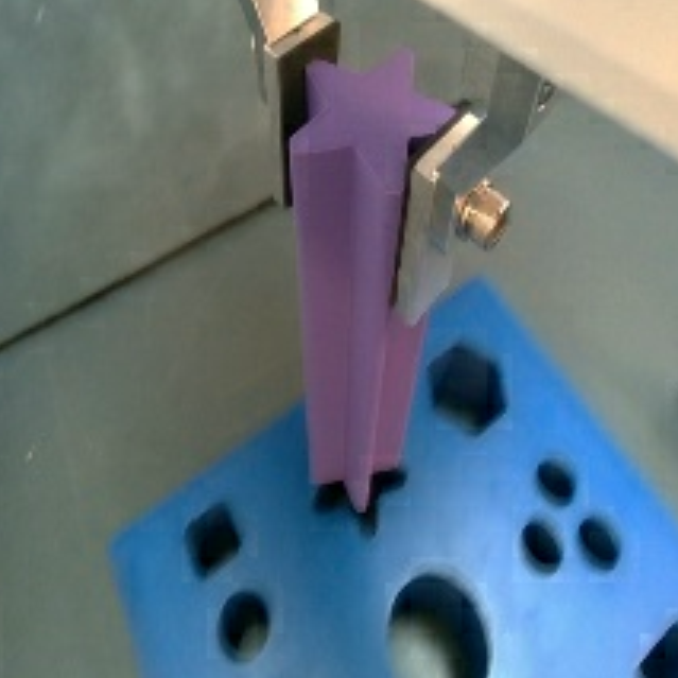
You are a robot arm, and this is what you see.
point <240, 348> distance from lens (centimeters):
33.4
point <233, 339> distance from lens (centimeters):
33.7
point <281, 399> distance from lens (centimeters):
31.7
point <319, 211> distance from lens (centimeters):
13.4
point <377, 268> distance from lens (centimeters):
13.4
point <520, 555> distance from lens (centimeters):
22.5
